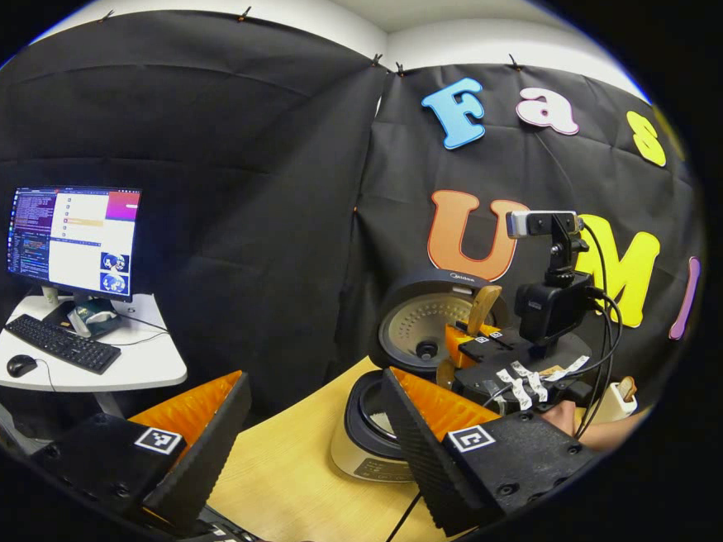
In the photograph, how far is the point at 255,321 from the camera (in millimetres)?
836

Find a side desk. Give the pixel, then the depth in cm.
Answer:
(140, 371), 34.9 cm

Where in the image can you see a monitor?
[73,239]

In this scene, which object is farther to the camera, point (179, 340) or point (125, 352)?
point (179, 340)

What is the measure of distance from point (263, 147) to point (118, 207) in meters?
0.505

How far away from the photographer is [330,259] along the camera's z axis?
37.23 inches

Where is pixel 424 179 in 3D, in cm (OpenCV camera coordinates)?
(23.2, -36.1, 85.9)

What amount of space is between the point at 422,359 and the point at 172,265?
75.8 centimetres

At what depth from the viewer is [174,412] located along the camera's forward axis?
74 mm

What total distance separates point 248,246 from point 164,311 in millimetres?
387

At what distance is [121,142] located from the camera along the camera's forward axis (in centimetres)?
39.0

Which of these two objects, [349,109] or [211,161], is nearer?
[211,161]

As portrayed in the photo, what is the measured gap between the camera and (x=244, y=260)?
780mm

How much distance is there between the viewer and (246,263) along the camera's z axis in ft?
2.573

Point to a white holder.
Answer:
(615, 401)

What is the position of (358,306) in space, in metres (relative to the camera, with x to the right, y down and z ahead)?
(-0.010, 0.148, 0.942)

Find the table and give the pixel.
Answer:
(288, 478)

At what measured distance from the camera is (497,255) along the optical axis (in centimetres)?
68.5

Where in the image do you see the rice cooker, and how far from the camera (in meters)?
(363, 449), 0.267 meters

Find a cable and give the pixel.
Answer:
[400, 524]

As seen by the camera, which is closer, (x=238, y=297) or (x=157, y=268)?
(x=157, y=268)

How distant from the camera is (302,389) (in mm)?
993

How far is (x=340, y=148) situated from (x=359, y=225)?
0.343m
